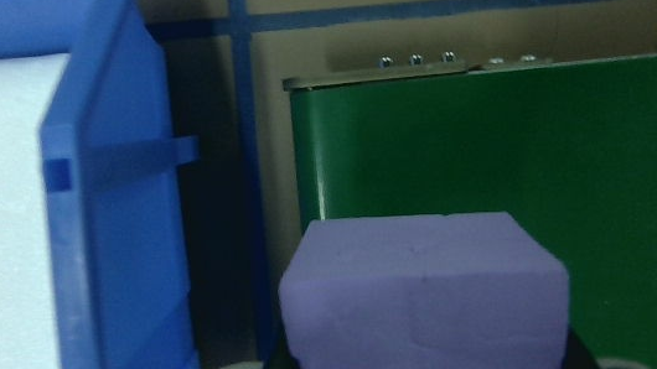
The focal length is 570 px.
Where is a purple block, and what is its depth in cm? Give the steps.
Position in the image: (422, 313)
Edges: (282, 315), (568, 315)
Span in pixels = 568 - 282 = 286 px
True span: about 6.4 cm
Distance from the camera = focal length * true span / span in pixels = 570 * 6.4 / 286 = 12.8 cm
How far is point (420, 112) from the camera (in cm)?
24.7
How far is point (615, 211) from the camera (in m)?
0.249
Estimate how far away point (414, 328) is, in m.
0.131
